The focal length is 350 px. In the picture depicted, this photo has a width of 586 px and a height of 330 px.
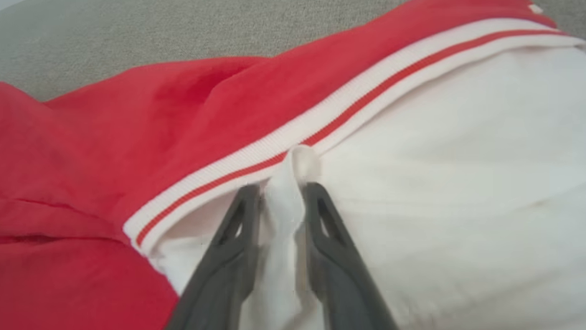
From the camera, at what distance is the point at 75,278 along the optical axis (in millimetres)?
130

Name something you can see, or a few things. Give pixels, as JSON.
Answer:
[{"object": "garment", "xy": [51, 145]}]

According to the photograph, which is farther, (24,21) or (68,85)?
(24,21)

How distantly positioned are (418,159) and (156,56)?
180 mm

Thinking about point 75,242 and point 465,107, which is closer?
point 465,107

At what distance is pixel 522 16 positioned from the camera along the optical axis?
4.32 inches

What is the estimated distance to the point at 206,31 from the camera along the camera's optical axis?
217mm

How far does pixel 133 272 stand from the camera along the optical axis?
0.13m

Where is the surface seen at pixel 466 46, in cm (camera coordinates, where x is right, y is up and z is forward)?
(5.2, 3.5, 10.3)

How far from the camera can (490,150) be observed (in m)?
0.10

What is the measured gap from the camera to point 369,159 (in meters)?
0.10

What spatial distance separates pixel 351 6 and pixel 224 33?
0.08 meters

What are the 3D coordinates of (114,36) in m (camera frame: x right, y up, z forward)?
(-0.132, 0.095, 0.256)

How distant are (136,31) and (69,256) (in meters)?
0.18

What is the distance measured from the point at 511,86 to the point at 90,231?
15.0 centimetres

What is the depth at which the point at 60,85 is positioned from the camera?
0.769 feet

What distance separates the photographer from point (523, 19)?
0.357ft

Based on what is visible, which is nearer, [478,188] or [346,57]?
[478,188]
